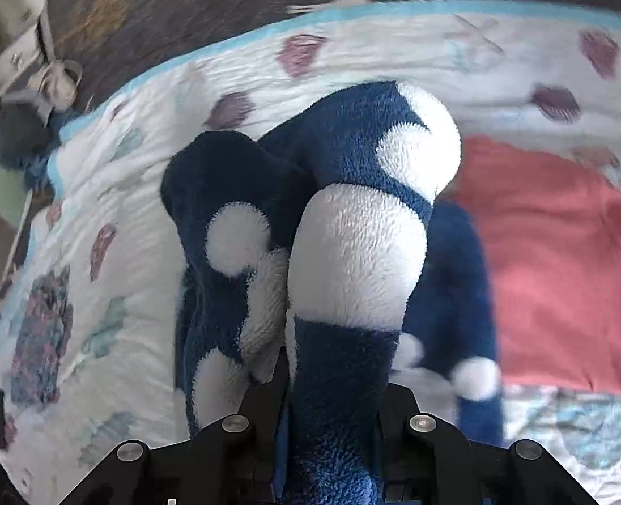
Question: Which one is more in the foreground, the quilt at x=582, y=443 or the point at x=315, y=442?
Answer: the point at x=315, y=442

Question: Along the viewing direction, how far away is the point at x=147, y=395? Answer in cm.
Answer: 30.5 cm

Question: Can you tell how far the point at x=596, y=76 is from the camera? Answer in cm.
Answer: 39.1 cm

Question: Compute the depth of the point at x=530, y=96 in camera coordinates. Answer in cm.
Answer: 43.4 cm

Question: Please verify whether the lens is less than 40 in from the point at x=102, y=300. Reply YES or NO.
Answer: YES

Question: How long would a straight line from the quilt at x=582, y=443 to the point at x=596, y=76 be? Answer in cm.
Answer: 57.9 cm

